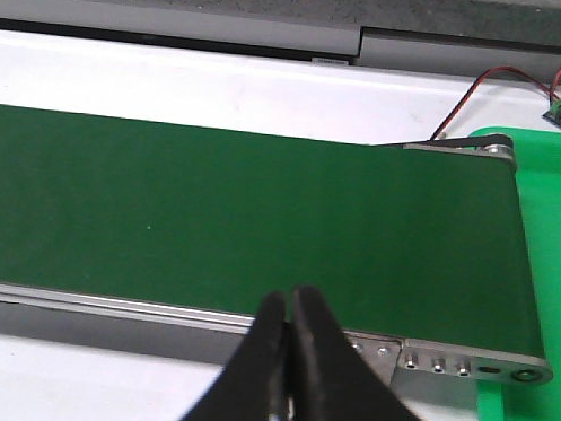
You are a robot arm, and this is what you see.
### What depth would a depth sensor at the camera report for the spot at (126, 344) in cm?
36.8 cm.

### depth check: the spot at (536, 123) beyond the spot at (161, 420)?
Yes.

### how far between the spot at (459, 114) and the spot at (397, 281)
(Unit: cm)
25.5 cm.

